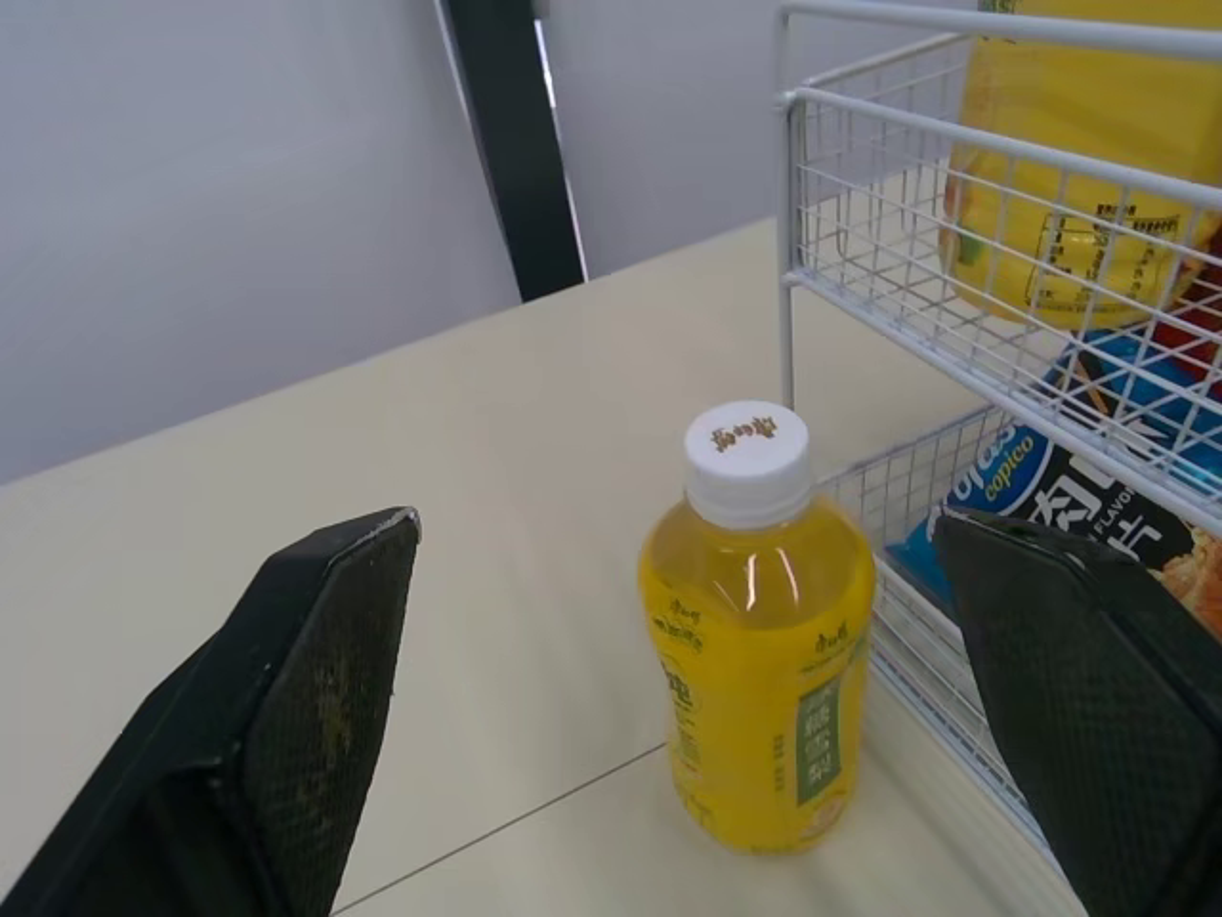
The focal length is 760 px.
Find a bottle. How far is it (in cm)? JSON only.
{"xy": [755, 652], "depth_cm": 18.0}
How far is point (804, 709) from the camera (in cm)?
19.4
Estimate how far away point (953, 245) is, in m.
0.198
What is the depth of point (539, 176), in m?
0.689
